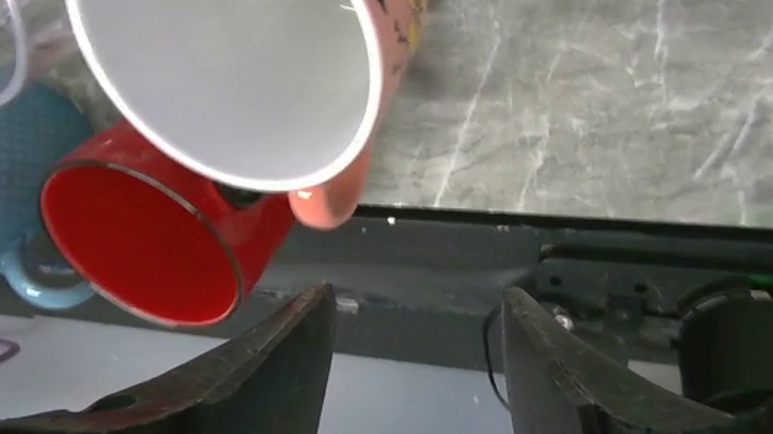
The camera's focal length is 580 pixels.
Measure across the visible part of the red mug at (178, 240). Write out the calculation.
Real size ≈ 8.6 cm
Edges: (46, 179), (259, 277)
Size in pixels = sqrt((259 - 46)^2 + (277 - 179)^2) = 234 px
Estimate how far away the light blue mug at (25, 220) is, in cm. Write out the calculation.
Real size ≈ 10.2 cm
Edges: (25, 89), (25, 299)
Size in pixels = 299 - 89 = 210 px
Distance = focal length * real size / size in pixels = 580 * 10.2 / 210 = 28.2 cm
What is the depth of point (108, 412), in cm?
7.0
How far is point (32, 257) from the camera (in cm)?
27.2
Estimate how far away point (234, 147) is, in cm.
16.6
